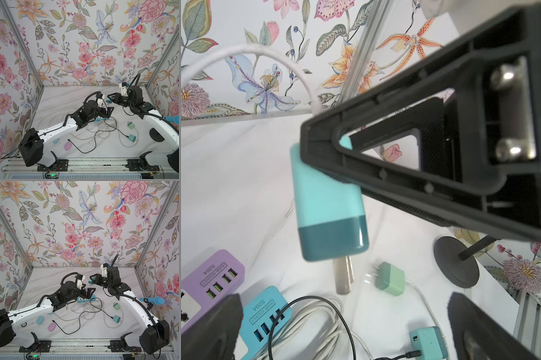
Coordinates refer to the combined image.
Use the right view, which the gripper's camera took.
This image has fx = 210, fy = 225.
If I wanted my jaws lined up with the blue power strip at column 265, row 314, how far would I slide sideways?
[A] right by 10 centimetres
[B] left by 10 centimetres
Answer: [B] left by 10 centimetres
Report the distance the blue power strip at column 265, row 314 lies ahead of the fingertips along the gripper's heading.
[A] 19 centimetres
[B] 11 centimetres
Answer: [B] 11 centimetres
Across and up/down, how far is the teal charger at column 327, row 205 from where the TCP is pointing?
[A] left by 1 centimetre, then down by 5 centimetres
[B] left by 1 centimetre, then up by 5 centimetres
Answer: [B] left by 1 centimetre, then up by 5 centimetres
